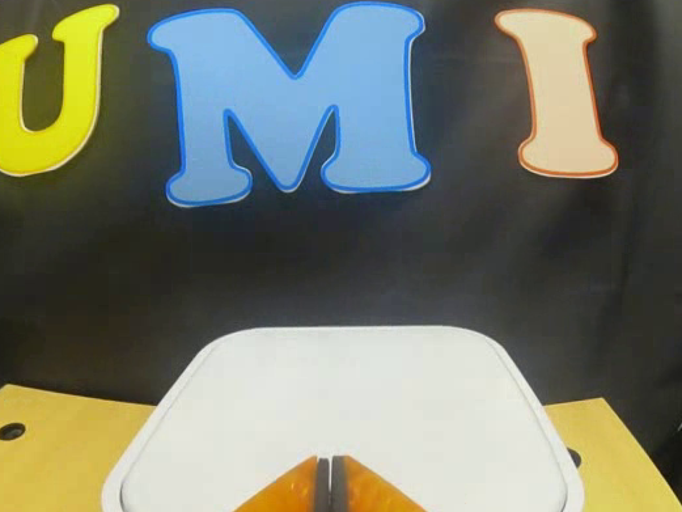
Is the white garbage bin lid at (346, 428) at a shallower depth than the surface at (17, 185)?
yes

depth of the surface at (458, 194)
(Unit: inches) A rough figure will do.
about 21 inches

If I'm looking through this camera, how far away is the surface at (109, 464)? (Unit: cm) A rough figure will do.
about 43 centimeters

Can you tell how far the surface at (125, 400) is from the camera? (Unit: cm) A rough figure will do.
about 60 centimeters

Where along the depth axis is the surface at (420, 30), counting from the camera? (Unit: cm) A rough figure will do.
about 47 centimeters

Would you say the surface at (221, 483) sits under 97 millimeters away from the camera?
no

